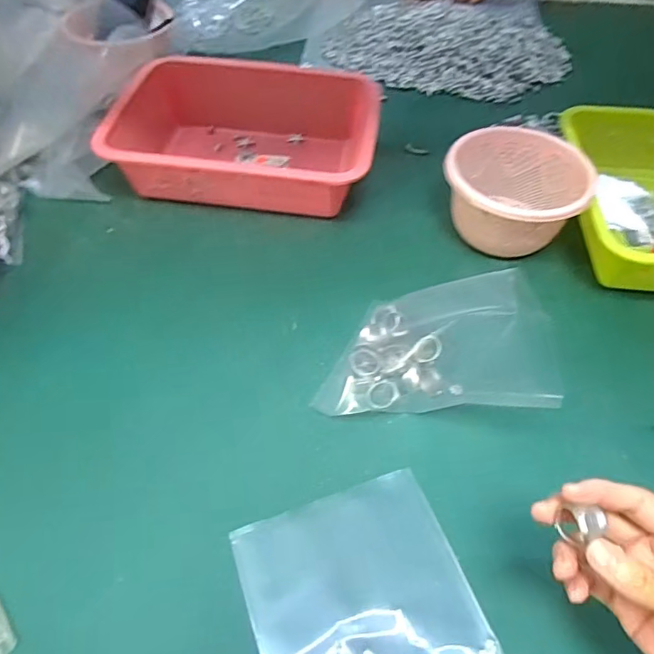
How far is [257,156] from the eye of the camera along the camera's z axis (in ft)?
2.265

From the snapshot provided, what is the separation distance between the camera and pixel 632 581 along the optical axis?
252mm

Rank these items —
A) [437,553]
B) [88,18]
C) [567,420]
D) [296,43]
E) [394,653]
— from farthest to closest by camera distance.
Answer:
[296,43] → [88,18] → [567,420] → [437,553] → [394,653]

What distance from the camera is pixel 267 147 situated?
2.331 ft

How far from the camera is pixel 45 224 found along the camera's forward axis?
1.965 feet

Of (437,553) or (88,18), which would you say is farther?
(88,18)

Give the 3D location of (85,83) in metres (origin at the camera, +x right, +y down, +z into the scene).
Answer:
(-0.293, -0.295, 0.646)

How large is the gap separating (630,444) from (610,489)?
21.6 cm

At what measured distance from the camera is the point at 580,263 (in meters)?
0.583

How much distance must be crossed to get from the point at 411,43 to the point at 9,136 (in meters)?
0.601

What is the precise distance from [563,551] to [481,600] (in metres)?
0.136

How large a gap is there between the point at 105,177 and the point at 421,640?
0.595 meters

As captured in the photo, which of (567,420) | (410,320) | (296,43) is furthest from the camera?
(296,43)

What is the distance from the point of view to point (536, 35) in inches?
34.88

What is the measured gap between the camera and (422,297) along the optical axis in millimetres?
535

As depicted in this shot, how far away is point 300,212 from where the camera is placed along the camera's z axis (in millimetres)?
646

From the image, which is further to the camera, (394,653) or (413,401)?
(413,401)

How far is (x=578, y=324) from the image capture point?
0.530m

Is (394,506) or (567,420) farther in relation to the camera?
(567,420)

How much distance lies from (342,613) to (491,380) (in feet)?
0.774

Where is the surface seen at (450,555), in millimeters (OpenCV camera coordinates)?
(91, 168, 392)

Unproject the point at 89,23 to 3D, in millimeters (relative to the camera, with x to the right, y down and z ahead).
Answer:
(-335, -428, 749)

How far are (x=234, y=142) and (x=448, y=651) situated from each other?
0.620 meters
